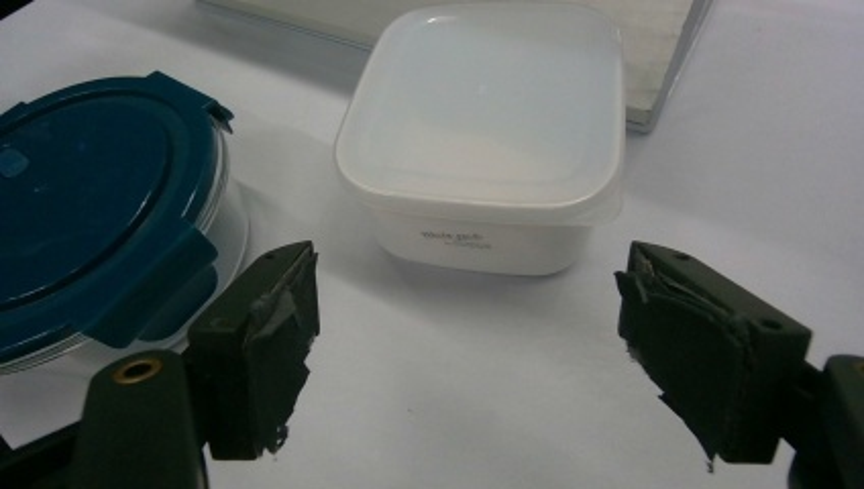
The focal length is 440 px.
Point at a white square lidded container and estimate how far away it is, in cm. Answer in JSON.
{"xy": [486, 131], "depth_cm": 17.4}
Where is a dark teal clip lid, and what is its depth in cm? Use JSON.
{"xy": [92, 192], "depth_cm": 18.0}
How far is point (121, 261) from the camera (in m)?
0.160
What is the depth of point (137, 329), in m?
0.159
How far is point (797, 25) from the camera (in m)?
0.270
